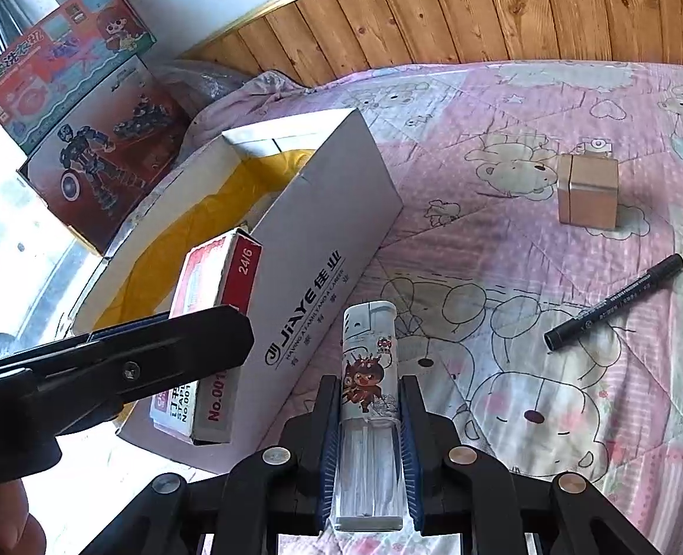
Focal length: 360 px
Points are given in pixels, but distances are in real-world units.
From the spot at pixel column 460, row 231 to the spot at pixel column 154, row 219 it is 336mm.
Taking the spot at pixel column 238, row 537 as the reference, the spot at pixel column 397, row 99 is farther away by 483mm.
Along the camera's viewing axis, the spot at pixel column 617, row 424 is 162mm out.
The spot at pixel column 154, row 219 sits 383mm from the camera.
